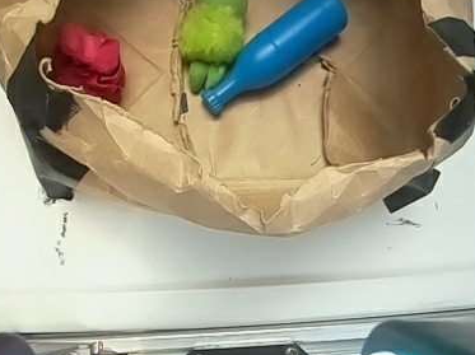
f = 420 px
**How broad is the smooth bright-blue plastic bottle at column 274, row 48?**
3.3 cm

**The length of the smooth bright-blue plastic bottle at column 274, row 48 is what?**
11.1 cm

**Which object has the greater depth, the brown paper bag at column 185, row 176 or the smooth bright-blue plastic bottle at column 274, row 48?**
the smooth bright-blue plastic bottle

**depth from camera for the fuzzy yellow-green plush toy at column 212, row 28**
26.6 cm

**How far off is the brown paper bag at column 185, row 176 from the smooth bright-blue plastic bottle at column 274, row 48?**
15.0 cm

